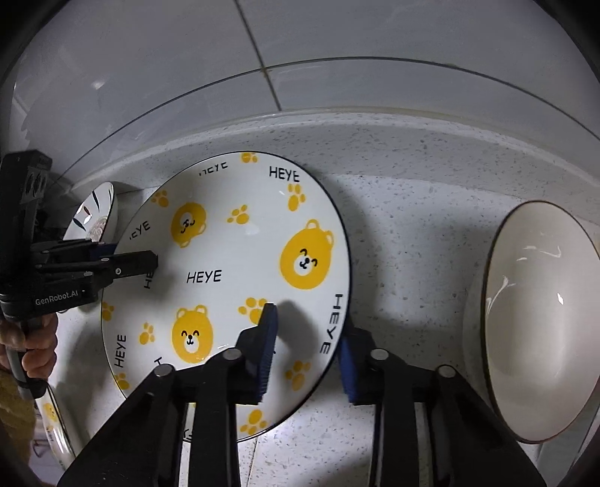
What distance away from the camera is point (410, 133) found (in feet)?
0.403

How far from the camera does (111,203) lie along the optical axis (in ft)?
0.628

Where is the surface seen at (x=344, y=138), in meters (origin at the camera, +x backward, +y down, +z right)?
(-0.141, -0.077, 0.029)

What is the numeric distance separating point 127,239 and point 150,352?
0.097 metres

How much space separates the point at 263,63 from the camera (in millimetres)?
106

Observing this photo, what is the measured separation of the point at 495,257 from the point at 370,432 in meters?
0.108

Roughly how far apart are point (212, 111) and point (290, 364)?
18.1 cm

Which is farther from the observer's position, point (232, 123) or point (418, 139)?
point (232, 123)

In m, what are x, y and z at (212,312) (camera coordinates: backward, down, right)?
(-0.139, 0.039, -0.058)

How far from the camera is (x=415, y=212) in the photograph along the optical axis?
14.3 cm

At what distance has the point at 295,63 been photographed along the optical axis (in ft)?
0.341

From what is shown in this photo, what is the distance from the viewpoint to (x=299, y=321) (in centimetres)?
11.3

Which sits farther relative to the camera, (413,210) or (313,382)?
(413,210)

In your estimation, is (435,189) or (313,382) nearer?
(313,382)

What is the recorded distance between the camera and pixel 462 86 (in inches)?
3.30

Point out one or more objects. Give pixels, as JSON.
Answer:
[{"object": "plain white bowl", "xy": [540, 322]}]

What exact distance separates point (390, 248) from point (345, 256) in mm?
46

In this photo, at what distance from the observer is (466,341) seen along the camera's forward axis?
0.100m
